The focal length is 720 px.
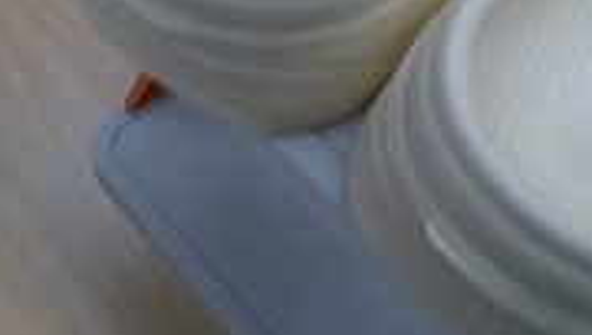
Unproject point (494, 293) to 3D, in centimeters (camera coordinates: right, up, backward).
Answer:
(3.6, -2.4, -13.8)

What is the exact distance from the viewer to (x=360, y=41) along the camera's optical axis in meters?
0.163

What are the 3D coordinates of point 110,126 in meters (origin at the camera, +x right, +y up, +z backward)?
(-0.094, 0.021, -0.353)

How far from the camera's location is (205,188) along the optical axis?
0.347m

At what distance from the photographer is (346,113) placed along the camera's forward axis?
179 mm

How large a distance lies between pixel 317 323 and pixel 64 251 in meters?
0.124

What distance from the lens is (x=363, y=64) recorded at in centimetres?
16.8

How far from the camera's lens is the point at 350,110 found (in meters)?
0.178

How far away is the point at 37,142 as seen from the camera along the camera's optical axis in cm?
35.4

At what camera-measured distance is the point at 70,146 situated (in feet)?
1.167

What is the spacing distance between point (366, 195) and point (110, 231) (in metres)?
0.211

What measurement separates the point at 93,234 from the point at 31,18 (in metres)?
0.137

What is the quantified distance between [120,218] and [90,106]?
0.066 metres

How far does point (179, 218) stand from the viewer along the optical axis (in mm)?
339

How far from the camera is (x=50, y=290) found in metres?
0.322

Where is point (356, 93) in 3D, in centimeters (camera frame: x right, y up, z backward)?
(1.4, 1.8, -17.3)
